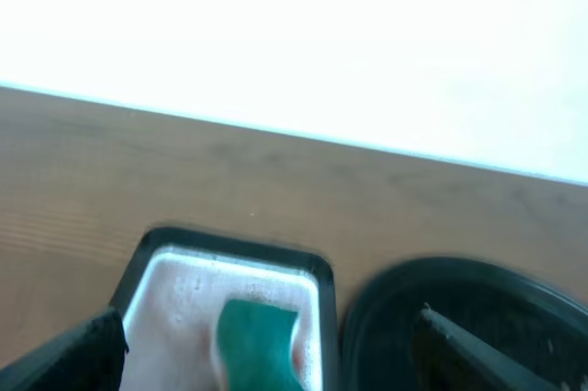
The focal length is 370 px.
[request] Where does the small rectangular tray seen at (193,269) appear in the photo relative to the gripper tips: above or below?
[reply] above
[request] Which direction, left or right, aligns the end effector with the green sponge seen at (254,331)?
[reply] left
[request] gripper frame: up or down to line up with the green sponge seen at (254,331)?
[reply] down
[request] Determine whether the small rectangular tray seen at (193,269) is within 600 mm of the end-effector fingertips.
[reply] yes
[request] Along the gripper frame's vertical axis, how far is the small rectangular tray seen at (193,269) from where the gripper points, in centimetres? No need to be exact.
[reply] down: 15
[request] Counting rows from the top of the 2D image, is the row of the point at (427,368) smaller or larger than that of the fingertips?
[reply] larger
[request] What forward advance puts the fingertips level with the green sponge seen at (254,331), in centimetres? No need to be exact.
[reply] 15
